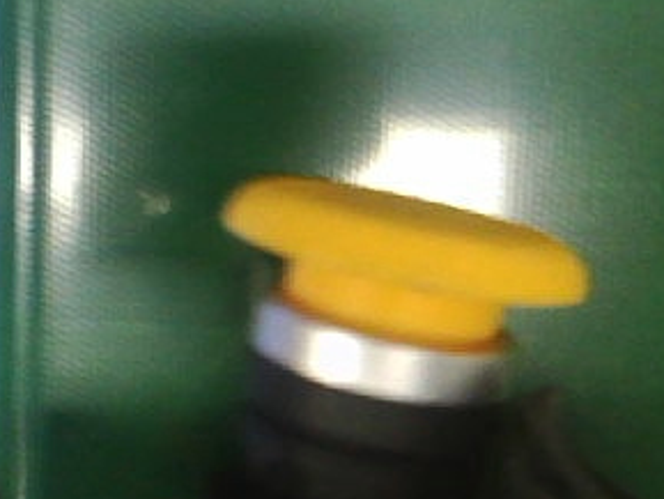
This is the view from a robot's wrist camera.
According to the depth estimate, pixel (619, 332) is 0.136 m from the camera.
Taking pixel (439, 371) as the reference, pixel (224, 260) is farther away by 0.027 m.
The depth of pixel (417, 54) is 0.131 m.
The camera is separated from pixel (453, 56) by 0.132 m.
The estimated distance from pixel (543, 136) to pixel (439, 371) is 0.040 m.
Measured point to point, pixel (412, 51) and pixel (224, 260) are 0.032 m apart.
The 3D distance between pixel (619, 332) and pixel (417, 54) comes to 0.040 m.
